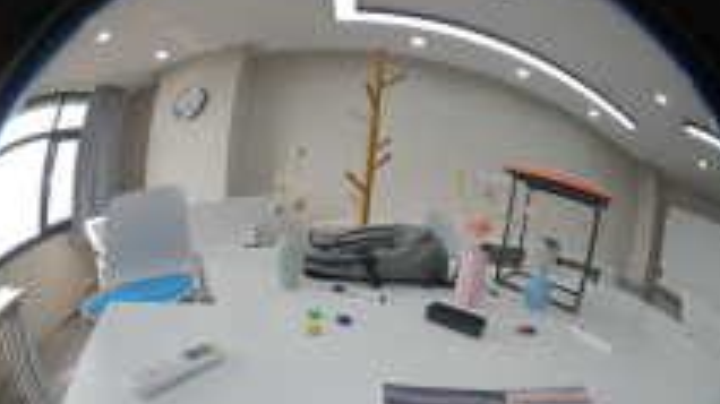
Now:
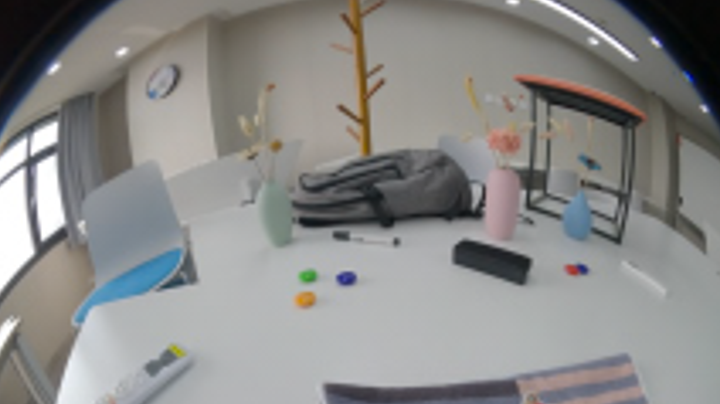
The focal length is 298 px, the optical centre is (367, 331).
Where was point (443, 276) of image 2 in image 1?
[416, 327]
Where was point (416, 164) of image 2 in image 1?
[405, 238]
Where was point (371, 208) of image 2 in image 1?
[366, 270]
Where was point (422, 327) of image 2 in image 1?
[398, 358]
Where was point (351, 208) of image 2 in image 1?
[349, 268]
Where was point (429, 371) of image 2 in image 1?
[401, 383]
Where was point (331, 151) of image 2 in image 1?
[329, 210]
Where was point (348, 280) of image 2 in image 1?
[345, 321]
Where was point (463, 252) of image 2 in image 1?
[434, 311]
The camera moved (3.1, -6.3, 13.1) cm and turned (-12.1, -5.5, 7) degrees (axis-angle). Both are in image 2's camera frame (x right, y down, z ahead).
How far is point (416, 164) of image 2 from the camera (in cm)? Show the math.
Match in image 1: (405, 238)
Lens distortion: too large to triangulate
Depth ≈ 64.2 cm
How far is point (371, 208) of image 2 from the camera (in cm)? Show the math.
Match in image 1: (366, 270)
Lens distortion: too large to triangulate
Depth ≈ 62.1 cm
